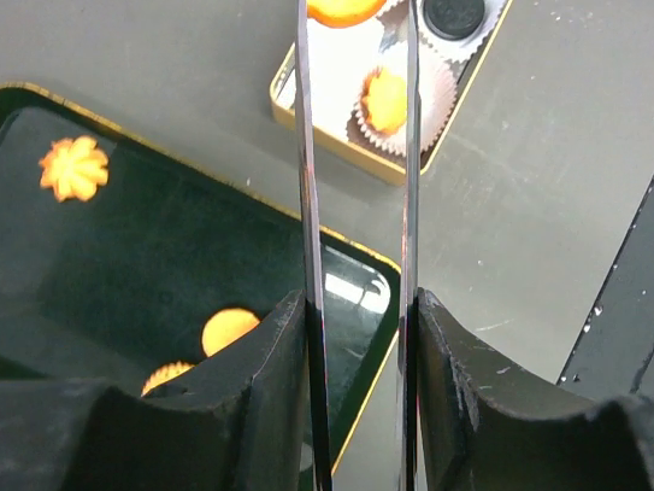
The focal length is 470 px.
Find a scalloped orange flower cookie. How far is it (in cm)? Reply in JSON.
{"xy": [72, 165], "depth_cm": 31.3}
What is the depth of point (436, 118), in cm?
32.8
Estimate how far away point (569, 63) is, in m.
0.38
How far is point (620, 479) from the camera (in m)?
0.03
